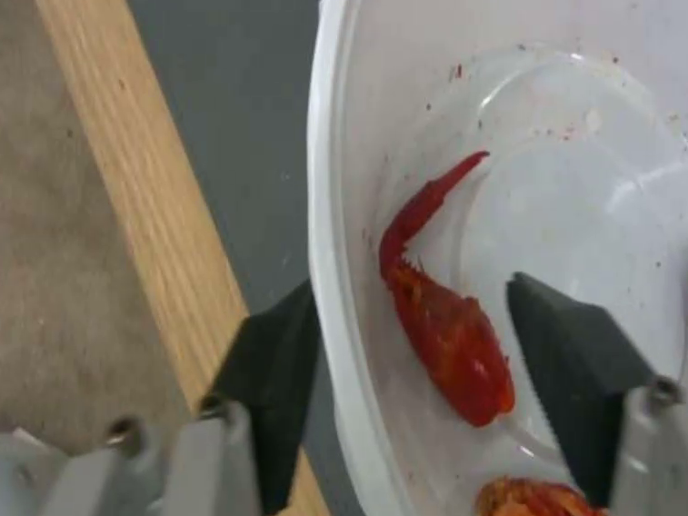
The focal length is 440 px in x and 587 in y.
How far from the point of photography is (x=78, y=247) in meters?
0.954

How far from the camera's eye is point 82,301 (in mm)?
935

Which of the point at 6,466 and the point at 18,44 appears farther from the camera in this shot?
the point at 18,44

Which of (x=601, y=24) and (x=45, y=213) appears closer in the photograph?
(x=601, y=24)

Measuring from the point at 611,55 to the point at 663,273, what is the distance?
0.283 feet

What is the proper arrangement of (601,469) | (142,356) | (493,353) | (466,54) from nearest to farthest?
(601,469)
(493,353)
(466,54)
(142,356)

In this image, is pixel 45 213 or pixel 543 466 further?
pixel 45 213

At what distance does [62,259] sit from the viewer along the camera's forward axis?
947mm

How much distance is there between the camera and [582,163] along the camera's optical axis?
0.206 m

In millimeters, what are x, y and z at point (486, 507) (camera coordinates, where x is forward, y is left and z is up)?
(166, -56, -73)

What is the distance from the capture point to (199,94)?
19.5 centimetres

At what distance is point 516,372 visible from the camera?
0.182m

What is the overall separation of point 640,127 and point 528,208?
0.075m

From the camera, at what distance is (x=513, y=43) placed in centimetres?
21.3

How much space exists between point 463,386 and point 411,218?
0.055 metres

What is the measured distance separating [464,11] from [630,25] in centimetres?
8.5

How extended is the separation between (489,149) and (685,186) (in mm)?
106

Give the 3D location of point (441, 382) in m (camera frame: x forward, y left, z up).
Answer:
(0.159, -0.036, -0.034)

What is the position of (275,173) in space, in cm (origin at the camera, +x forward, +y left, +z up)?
(19.1, 2.8, 2.7)

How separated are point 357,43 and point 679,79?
0.608ft

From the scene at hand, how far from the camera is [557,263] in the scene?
19.3 centimetres

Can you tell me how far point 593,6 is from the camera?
0.644 ft

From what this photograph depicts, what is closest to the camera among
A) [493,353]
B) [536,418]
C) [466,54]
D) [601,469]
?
[601,469]
